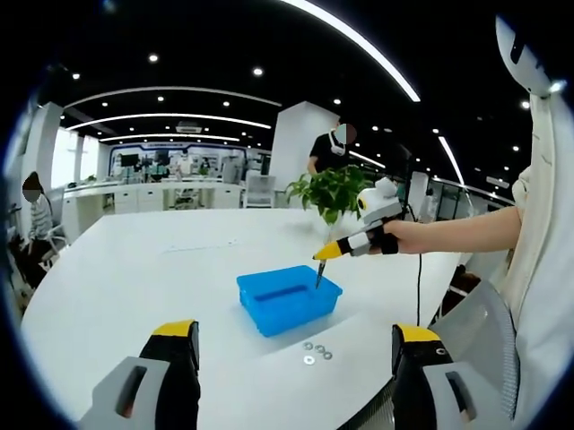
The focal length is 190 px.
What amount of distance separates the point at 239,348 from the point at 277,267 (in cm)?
28.9

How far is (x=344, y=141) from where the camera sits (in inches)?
61.36

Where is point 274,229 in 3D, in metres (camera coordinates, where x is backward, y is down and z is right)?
(-0.843, -0.016, -0.105)

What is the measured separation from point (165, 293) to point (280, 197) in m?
2.99

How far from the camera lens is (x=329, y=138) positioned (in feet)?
5.36

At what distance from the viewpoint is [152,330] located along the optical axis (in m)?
0.21

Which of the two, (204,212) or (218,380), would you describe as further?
(204,212)

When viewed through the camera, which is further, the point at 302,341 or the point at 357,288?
the point at 357,288

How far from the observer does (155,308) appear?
257mm

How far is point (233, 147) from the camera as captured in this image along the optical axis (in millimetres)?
4941

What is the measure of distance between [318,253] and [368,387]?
23.5 cm

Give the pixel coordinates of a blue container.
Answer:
(290, 298)

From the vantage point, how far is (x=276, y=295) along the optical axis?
0.38m

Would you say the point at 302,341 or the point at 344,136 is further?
the point at 344,136

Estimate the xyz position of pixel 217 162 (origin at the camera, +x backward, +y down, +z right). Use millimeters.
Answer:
(-4834, -2045, -2329)

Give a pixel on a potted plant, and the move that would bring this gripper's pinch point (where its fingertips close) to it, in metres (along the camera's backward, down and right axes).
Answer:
(334, 190), offset (-0.626, -0.232, 0.141)

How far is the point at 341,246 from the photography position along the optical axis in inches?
12.42

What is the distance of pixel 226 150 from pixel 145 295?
555.4 centimetres

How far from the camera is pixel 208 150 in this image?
4.67 metres
